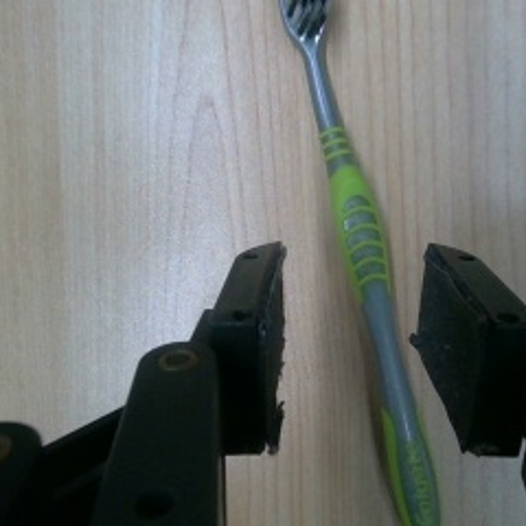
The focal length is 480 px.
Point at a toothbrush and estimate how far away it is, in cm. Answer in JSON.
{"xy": [358, 231], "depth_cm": 13.0}
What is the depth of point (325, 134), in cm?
13.5
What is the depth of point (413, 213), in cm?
14.2
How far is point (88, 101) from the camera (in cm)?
14.5
